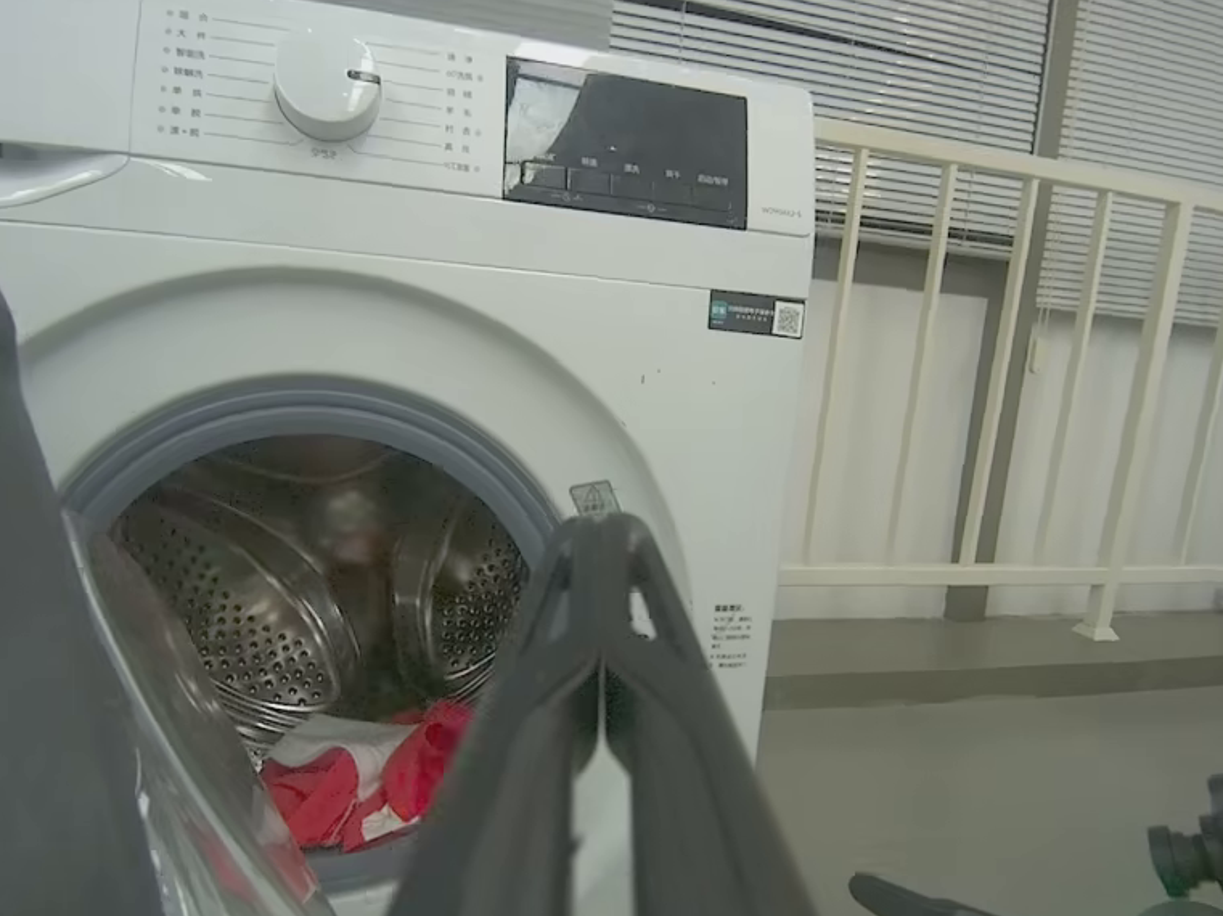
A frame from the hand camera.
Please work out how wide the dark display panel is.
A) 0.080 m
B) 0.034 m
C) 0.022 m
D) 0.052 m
A
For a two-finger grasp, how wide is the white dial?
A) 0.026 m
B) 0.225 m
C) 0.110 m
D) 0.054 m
D
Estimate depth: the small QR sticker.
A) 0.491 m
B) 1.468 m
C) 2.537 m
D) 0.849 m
A
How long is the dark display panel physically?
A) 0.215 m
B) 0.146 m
B
